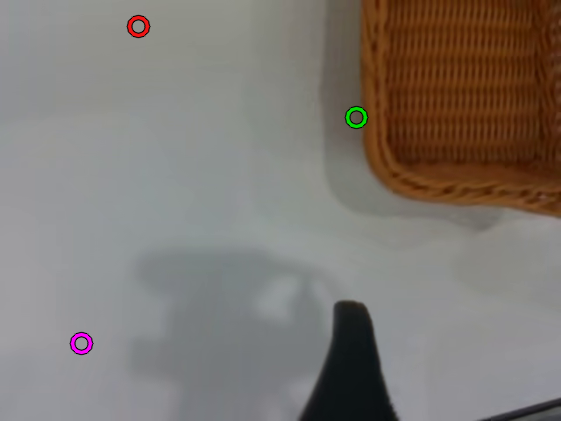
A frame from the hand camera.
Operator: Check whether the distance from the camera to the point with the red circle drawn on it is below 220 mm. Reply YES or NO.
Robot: NO.
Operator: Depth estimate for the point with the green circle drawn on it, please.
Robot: About 429 mm from the camera.
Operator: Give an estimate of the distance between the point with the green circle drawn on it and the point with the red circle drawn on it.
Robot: About 185 mm, straight-line.
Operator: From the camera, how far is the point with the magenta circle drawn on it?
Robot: Depth: 395 mm.
